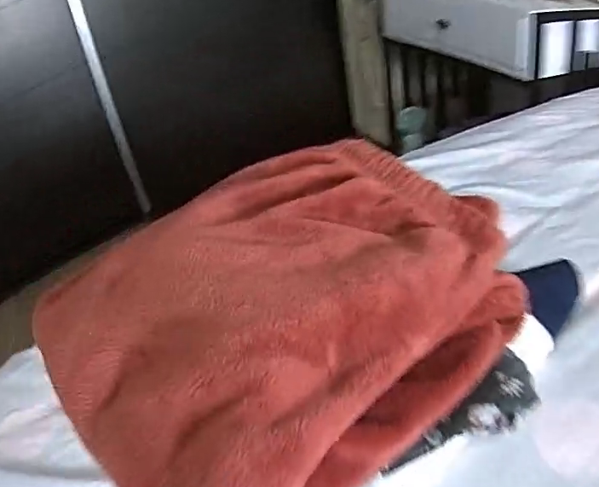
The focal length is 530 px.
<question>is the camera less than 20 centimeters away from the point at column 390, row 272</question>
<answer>no</answer>
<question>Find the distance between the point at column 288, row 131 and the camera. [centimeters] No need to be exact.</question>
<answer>163 centimeters</answer>
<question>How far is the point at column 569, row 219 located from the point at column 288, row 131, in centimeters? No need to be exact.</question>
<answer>118 centimeters</answer>
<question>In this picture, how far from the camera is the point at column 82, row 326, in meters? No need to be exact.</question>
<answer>0.31 meters</answer>
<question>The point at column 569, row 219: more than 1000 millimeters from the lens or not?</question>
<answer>no</answer>
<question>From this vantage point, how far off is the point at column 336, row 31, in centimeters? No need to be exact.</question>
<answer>153 centimeters</answer>
